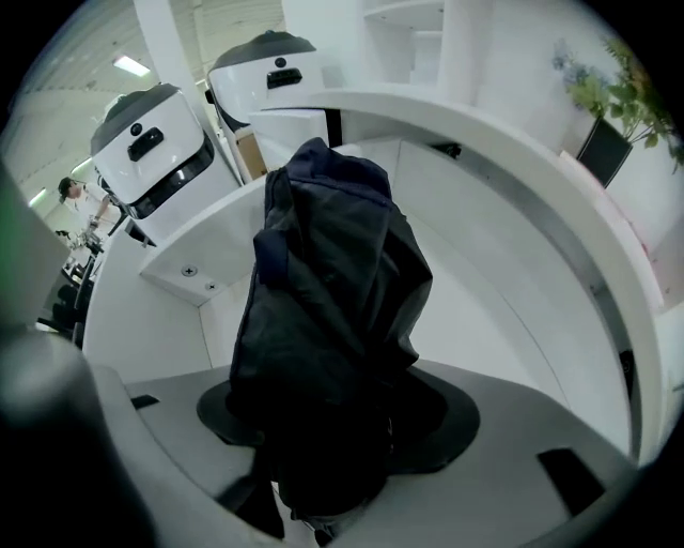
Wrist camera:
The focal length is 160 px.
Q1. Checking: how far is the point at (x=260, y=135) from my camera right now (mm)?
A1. 300 mm

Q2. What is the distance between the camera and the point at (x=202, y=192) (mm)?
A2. 605 mm

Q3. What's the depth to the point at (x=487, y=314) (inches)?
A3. 5.5 in

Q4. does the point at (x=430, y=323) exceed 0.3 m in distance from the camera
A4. no

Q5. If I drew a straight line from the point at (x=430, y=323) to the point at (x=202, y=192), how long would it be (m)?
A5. 1.020 m

